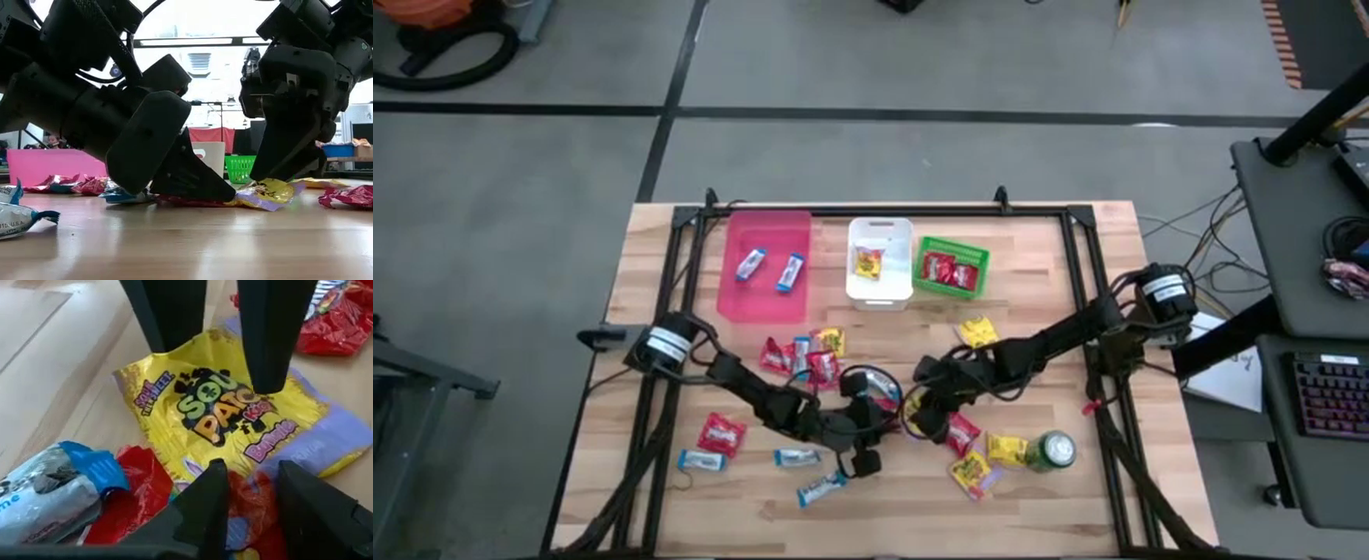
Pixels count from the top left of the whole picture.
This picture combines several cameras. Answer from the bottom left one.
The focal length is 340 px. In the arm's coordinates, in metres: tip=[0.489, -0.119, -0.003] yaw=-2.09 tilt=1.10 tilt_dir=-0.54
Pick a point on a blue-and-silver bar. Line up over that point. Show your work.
Blue-and-silver bar: at (4, 501)
Where the gripper would land: (253, 475)
Gap right in the picture ≈ -0.072 m
Gap up in the picture ≈ -0.015 m
Picture right, in the arm's axes = (cos(yaw), sin(yaw)) = (cos(-2.09), sin(-2.09)) = (-0.496, -0.868)
Picture up, in the arm's axes = (-sin(yaw), cos(yaw)) = (0.868, -0.496)
Move = gap right * picture right + gap up * picture up = -0.072 * (-0.496, -0.868) + (-0.015) * (0.868, -0.496) = (0.023, 0.070) m
Goal = tip + move = (0.489, -0.119) + (0.023, 0.070) = (0.512, -0.049) m
Length of the move = sqrt(0.023^2 + 0.070^2) = 0.074 m
Lined up already (within 0.02 m)? 0.074 >= 0.02, so no
